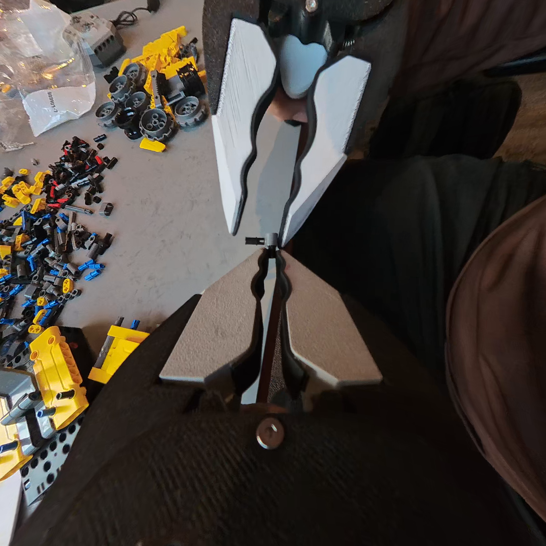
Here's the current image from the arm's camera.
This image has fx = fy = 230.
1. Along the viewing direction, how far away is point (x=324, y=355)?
7.1 cm
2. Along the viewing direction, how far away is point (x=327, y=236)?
31.7 cm
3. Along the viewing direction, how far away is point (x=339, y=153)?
12.3 cm
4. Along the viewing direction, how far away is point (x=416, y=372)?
6.6 cm
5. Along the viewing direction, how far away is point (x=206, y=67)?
11.3 cm
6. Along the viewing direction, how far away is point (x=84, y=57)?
33.5 cm
